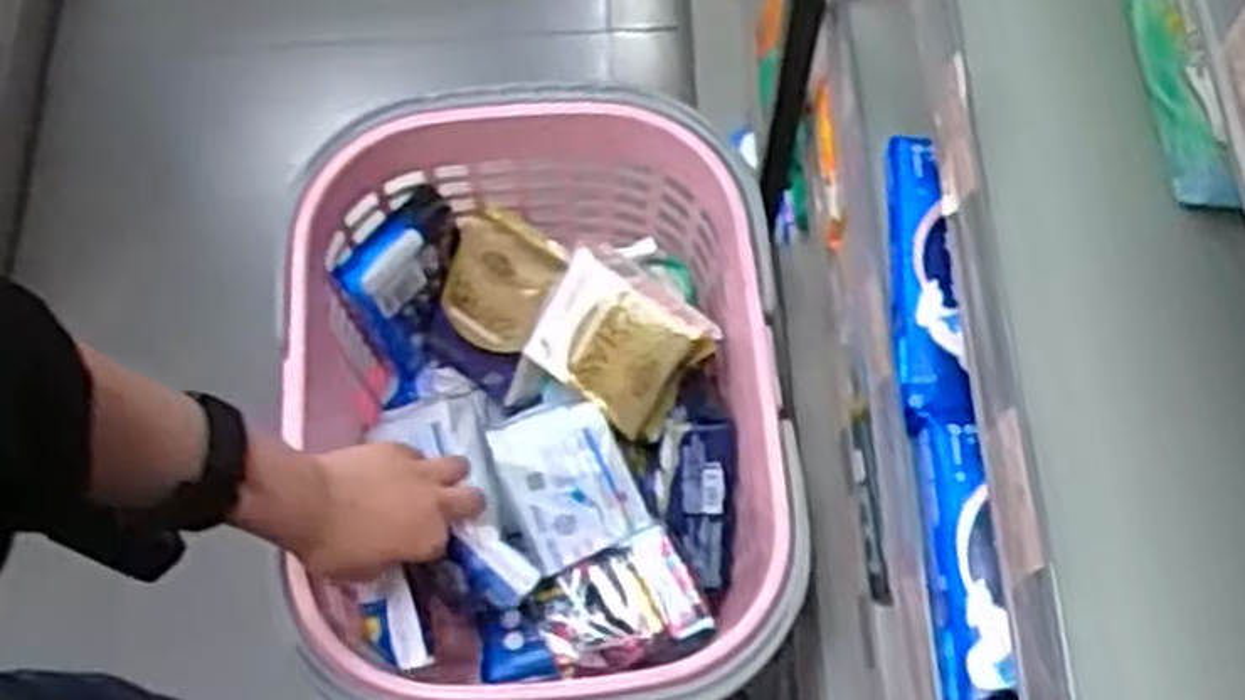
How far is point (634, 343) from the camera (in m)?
0.843
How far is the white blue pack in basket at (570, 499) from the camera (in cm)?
86.2
